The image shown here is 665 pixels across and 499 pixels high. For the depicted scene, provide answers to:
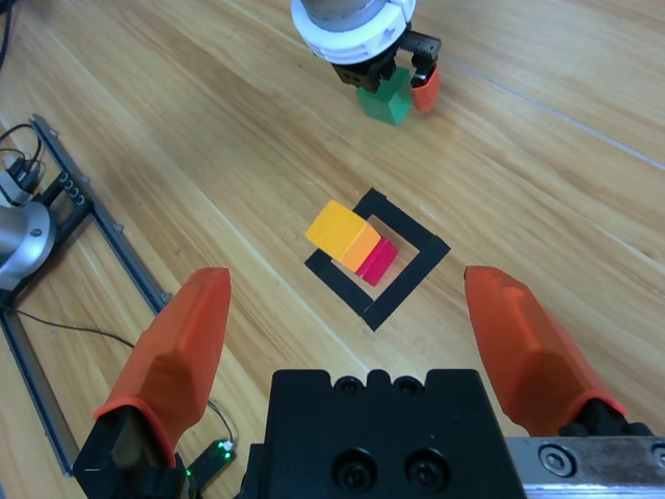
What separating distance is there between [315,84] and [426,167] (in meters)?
0.180

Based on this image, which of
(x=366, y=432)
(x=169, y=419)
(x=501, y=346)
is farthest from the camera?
(x=501, y=346)

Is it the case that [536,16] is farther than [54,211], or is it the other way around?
[54,211]

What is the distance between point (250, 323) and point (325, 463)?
0.364 meters

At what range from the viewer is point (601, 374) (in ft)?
0.981

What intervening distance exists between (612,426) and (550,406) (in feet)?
0.055

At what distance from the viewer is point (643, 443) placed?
0.247 ft

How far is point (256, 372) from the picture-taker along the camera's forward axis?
1.318 feet

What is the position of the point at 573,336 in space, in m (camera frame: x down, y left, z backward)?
(0.060, -0.186, -0.312)

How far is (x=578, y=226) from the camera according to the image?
332mm

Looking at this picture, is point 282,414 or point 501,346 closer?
point 282,414

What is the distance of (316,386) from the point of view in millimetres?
80

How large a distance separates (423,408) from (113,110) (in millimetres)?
679

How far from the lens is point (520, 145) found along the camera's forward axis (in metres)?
0.368

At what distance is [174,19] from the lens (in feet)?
2.017

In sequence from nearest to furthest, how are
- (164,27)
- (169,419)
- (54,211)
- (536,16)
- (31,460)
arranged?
(169,419) < (536,16) < (31,460) < (54,211) < (164,27)

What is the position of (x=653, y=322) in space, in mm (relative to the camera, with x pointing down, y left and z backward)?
(48, -236, -296)

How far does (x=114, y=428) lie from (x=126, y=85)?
2.180 ft

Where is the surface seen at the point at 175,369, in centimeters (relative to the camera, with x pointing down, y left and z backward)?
(2.7, 3.8, -9.9)

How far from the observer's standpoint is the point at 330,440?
2.72 inches

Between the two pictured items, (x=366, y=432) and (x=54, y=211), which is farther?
(x=54, y=211)

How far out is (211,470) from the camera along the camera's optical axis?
378 millimetres

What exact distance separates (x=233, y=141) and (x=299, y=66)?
0.123 metres
